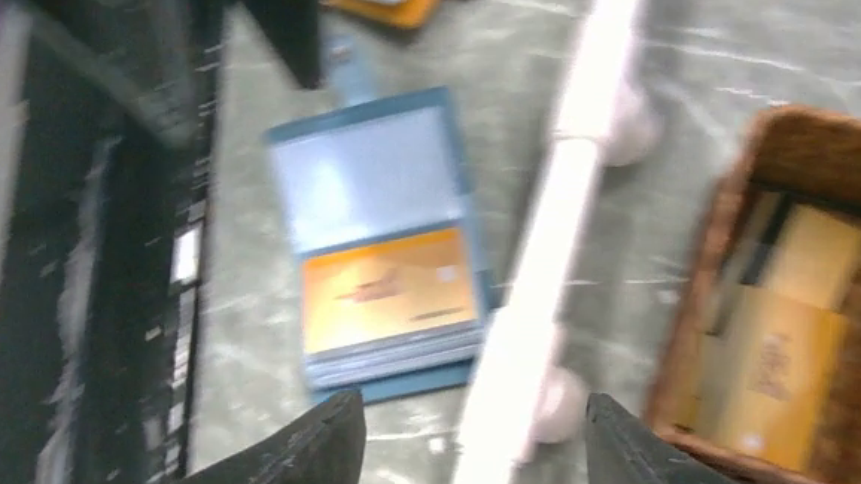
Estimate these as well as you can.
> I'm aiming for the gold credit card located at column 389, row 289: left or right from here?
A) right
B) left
B
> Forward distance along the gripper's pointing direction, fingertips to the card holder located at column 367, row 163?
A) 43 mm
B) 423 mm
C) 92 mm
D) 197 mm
D
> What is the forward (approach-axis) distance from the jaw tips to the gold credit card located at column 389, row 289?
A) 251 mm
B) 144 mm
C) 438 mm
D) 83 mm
B
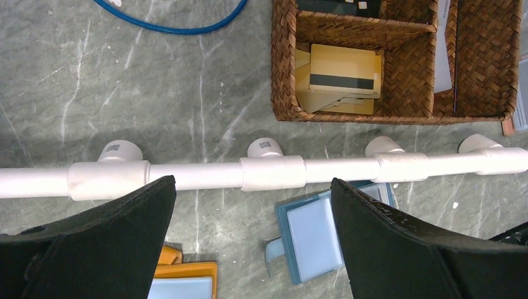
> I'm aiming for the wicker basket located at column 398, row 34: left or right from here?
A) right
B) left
A
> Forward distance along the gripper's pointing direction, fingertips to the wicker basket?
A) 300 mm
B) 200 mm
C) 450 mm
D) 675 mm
B
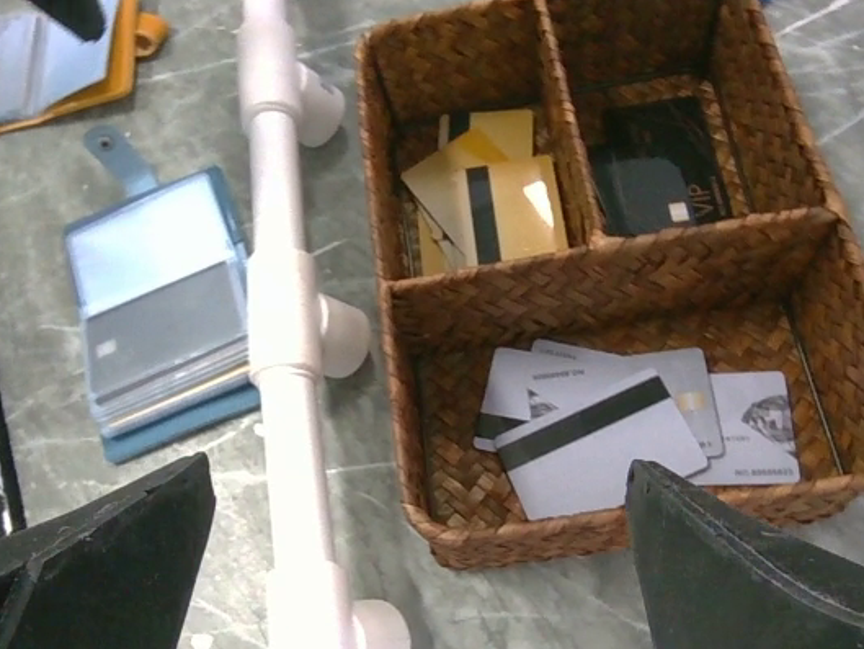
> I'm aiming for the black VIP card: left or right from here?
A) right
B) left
A
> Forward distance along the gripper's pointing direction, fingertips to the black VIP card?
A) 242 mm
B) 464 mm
A
